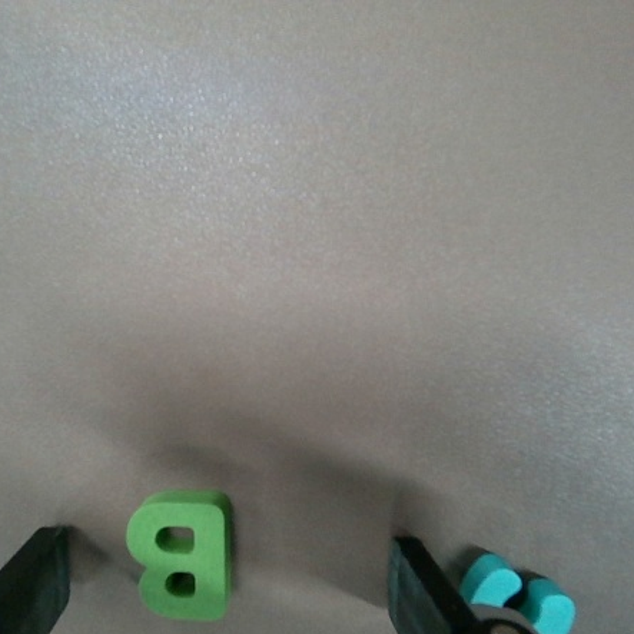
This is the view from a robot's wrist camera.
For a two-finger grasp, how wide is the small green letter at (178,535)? Roughly 1.0 in.
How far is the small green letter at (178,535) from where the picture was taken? Maybe 5.6 in.
